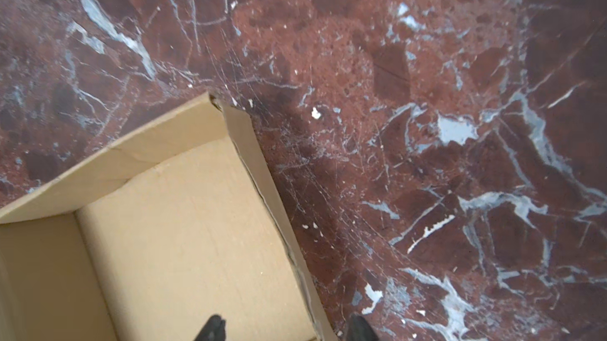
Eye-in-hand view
**Question:** how far forward along the gripper's axis is the box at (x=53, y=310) relative to the finger tips
**Answer:** roughly 61 mm

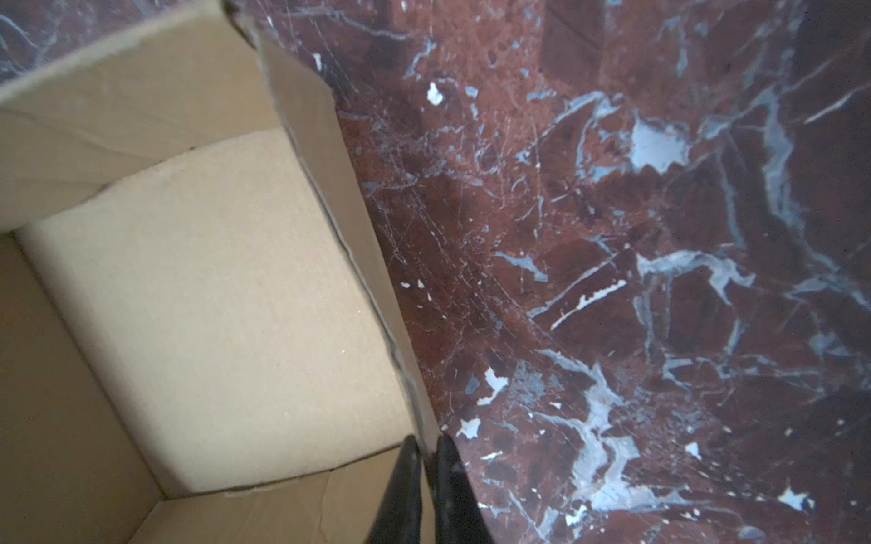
**Question:** how far forward along the gripper's axis is the box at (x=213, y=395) relative to the finger tips
**Answer:** roughly 43 mm

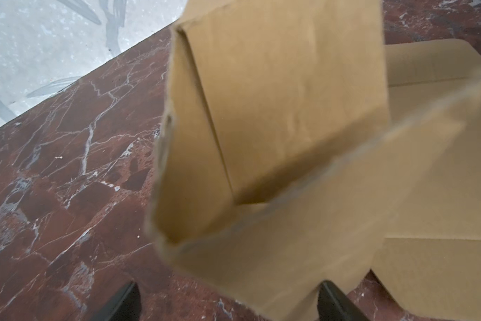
**Question:** how far forward along the gripper's axis is the cardboard at (x=469, y=260) relative to the finger tips
**Answer:** roughly 40 mm

